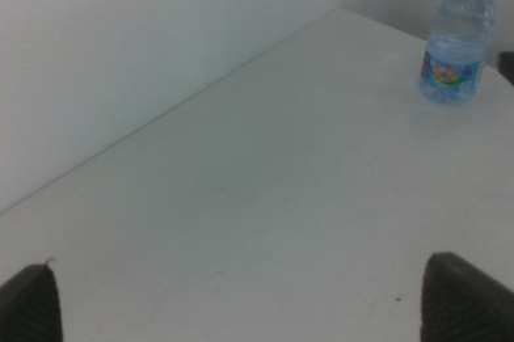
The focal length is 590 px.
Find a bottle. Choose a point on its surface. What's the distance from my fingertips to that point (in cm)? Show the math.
Where the fingertips would meet: pixel (239, 306), depth ≈ 11.9 cm
Bottle: pixel (460, 38), depth ≈ 62.4 cm
Forward = object depth − fingertip depth = 62.4 − 11.9 = 50.5 cm
Right of the fingertips ≈ 24.8 cm
Down from the fingertips ≈ -14.9 cm
Distance = √(forward² + right² + down²) = √(50.5² + 24.8² + (-14.9)²) = 58.2 cm
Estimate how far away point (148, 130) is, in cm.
75.1
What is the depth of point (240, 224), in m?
0.616
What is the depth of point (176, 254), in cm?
59.7
